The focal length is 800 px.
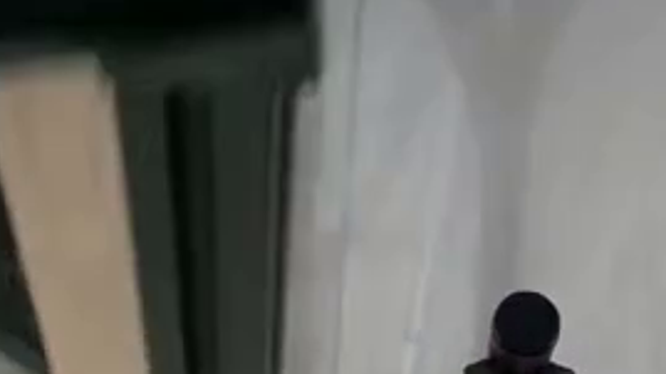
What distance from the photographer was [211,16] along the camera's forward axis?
0.10 meters

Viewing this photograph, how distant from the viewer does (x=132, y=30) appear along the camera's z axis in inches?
3.96

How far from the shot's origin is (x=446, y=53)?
0.389 feet

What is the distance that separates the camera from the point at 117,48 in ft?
0.33

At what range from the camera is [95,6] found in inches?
3.95

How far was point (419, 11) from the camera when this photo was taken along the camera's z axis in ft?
0.38

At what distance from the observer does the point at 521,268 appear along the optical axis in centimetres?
14.3
